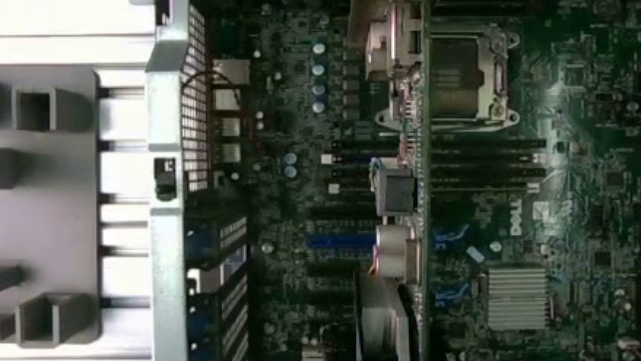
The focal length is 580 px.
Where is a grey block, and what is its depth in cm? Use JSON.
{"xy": [50, 319], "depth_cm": 41.3}
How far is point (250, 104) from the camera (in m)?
0.407
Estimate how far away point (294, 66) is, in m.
0.408
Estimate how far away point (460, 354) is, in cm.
41.9
